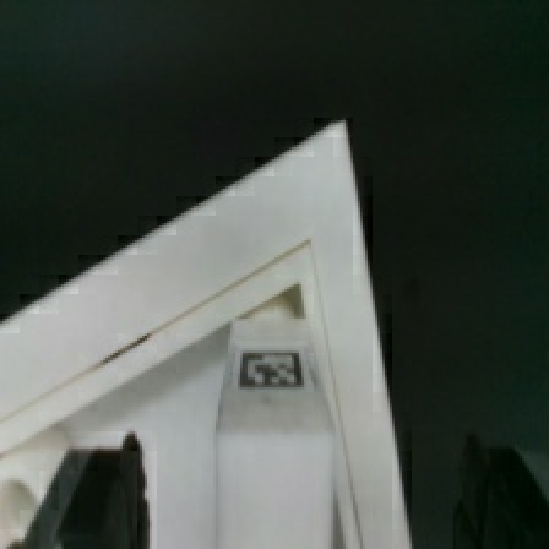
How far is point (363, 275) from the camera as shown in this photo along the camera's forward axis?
152 mm

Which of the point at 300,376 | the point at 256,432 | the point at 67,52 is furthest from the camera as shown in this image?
the point at 67,52

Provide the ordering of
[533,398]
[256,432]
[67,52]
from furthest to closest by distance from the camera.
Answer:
[533,398] → [67,52] → [256,432]

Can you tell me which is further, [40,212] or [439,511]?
[439,511]

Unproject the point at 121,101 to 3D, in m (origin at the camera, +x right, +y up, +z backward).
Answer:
(-0.068, 0.041, -0.169)

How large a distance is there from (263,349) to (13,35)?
133mm

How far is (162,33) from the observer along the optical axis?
6.53 inches

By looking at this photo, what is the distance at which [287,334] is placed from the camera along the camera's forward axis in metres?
0.143

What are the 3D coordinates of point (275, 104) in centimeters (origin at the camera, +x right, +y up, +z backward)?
(-0.1, 4.1, -17.0)

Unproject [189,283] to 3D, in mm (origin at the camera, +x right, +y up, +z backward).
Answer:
(-35, -3, -151)

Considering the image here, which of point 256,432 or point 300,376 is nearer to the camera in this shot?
point 256,432

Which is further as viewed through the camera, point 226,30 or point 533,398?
point 533,398

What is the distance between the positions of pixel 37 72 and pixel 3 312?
6.4 cm

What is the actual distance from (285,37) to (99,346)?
4.13 inches

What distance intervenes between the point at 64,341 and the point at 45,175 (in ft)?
0.156

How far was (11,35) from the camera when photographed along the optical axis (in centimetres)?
16.4

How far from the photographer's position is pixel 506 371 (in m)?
0.188

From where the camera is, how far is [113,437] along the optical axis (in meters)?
0.185

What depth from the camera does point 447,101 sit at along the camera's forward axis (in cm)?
17.2

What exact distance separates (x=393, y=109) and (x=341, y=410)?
7.8 cm

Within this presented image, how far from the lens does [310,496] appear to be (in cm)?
9.3

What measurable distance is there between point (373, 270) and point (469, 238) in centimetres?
4.5

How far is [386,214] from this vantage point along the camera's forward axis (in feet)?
0.582
